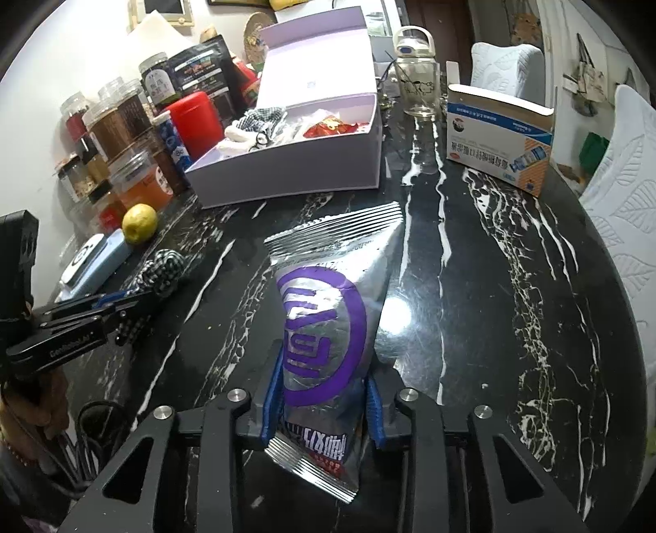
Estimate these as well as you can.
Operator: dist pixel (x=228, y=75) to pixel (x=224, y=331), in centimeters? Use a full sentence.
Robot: The distance separating pixel (x=228, y=75) and pixel (x=224, y=331) is roughly 51.4 cm.
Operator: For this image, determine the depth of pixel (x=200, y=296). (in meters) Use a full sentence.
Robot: The estimated depth of pixel (x=200, y=296) from the camera is 0.190 m.
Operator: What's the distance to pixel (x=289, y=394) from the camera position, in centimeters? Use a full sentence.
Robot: The distance from the camera to pixel (x=289, y=394) is 8.5 cm.
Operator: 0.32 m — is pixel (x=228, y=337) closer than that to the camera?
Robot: Yes
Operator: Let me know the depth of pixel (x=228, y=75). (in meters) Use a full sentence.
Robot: From where the picture was taken, pixel (x=228, y=75) is about 0.365 m away.
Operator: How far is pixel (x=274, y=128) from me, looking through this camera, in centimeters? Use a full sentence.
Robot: The distance from the camera to pixel (x=274, y=128) is 33.2 cm.
